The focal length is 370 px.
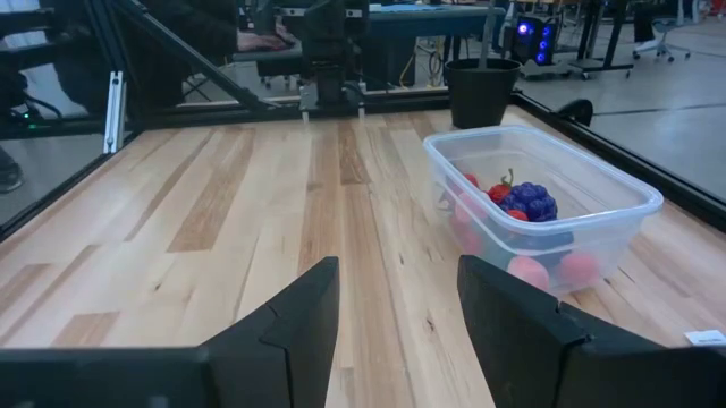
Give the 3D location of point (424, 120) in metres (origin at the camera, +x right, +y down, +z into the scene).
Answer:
(0.110, -0.157, 0.676)

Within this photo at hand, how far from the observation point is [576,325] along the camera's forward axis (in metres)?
0.063

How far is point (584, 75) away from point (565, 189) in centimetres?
518.7

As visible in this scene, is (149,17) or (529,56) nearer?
(149,17)

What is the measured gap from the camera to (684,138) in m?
2.775

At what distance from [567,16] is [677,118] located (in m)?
2.656

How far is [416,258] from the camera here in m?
0.336

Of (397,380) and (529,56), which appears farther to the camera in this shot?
(529,56)

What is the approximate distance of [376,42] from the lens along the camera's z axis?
3.635 feet

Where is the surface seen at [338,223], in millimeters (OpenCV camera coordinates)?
(-28, 19, 392)

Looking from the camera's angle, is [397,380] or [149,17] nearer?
[397,380]

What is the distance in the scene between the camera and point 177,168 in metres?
0.539

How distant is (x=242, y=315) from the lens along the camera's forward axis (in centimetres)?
28.6

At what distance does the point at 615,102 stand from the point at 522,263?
4219 millimetres

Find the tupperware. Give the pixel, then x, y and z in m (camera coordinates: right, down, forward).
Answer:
[614,218], at (0.157, 0.008, 0.230)

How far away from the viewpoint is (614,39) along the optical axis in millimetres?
4669

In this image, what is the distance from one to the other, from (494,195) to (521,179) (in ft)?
0.124

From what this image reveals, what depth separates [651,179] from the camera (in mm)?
427
